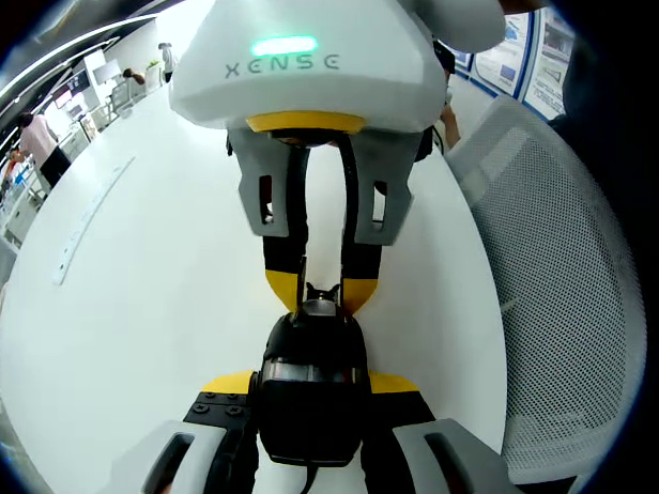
<question>From this vantage point, how far off is the point at 434,365?</question>
<answer>147 millimetres</answer>
<question>At what distance from the camera does the point at 241,353 appear?</question>
<answer>150 millimetres</answer>
<question>The point at 418,190 vs the point at 196,284: how much deeper into the scene is the first?</question>
<answer>74 millimetres</answer>
